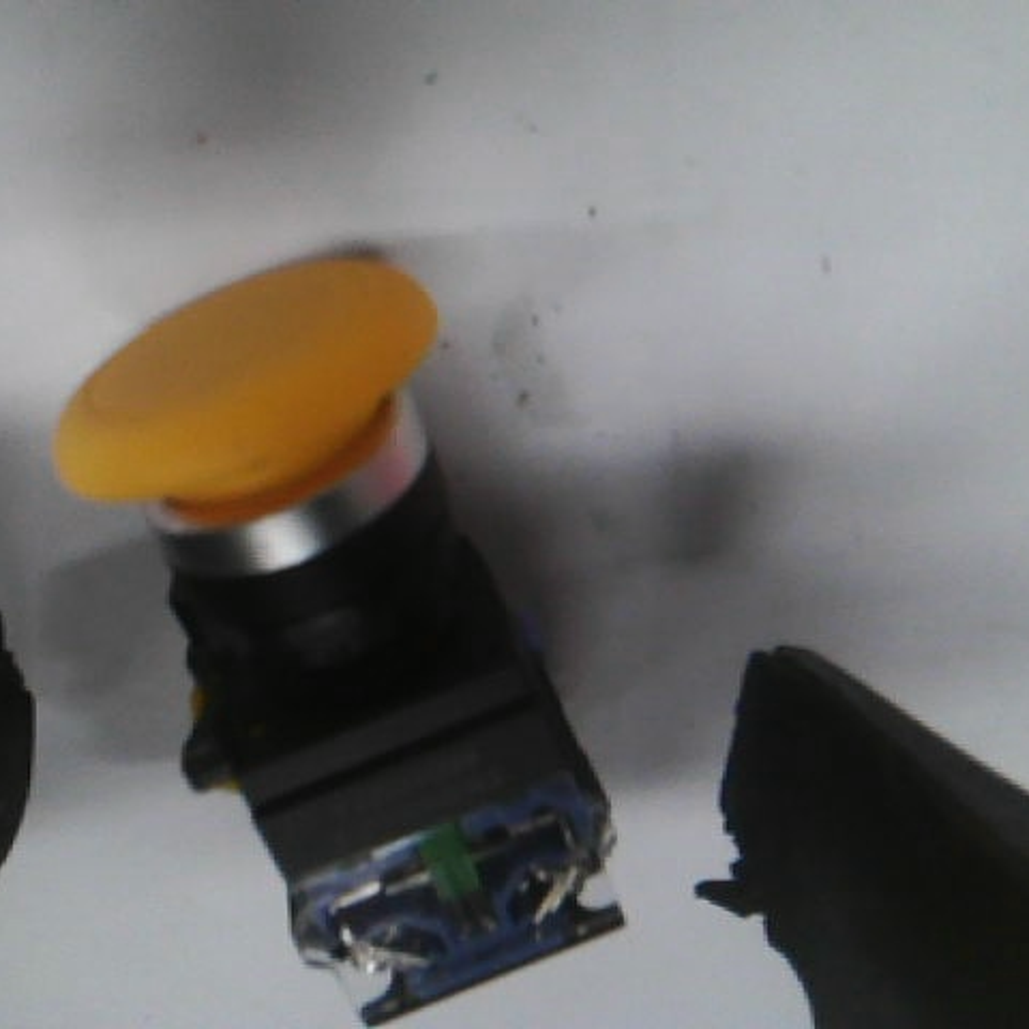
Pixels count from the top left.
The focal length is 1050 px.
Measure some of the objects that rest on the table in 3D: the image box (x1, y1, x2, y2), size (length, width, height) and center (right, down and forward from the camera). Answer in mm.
orange push button switch: [54, 259, 437, 508]; [37, 15, 26]; [-26, -14, 101] mm

